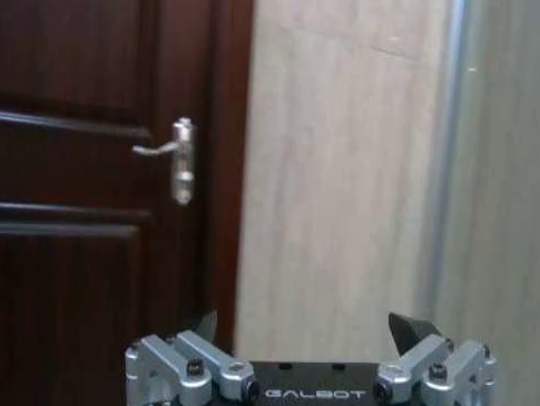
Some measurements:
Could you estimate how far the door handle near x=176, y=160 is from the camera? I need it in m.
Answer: 0.815 metres
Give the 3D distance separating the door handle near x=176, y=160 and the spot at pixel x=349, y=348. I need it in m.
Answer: 0.533 metres
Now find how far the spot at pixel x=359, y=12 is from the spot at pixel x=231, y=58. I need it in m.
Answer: 0.311 metres
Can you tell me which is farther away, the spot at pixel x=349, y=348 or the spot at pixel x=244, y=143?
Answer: the spot at pixel x=349, y=348
